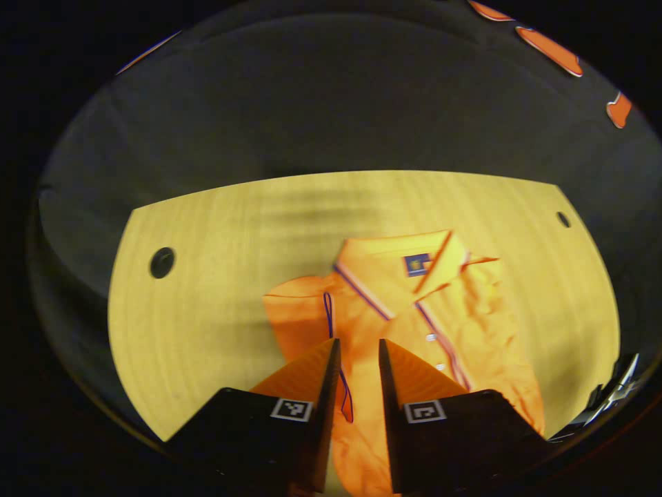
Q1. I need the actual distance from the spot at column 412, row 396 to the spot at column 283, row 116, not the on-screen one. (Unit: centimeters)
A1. roughly 33.8 centimeters

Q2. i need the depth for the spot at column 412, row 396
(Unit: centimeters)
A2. roughly 7.1 centimeters

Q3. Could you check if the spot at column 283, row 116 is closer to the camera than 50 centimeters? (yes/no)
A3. yes

